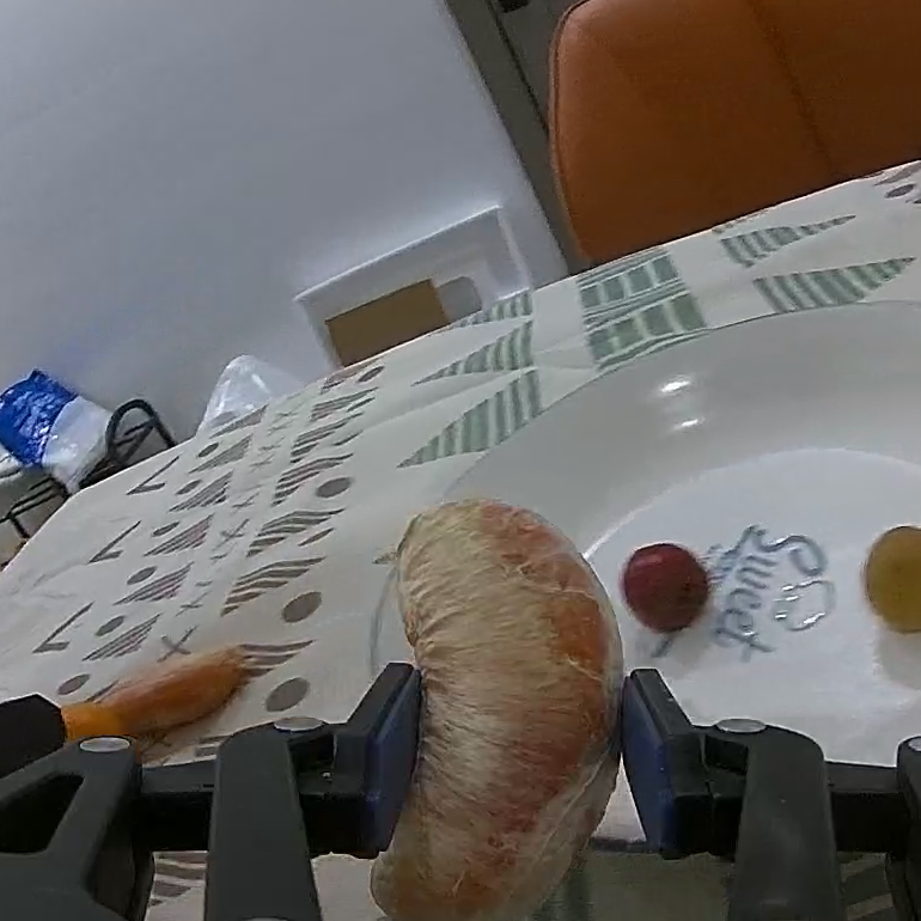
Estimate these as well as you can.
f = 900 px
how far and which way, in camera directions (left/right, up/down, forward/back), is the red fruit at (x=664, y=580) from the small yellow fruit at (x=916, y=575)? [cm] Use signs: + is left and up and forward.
(5.4, -0.5, 4.3)
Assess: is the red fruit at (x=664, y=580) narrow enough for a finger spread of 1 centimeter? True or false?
False.
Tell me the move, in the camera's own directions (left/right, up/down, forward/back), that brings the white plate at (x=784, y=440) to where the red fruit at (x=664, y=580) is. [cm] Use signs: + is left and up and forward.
(4.6, -3.9, -4.4)
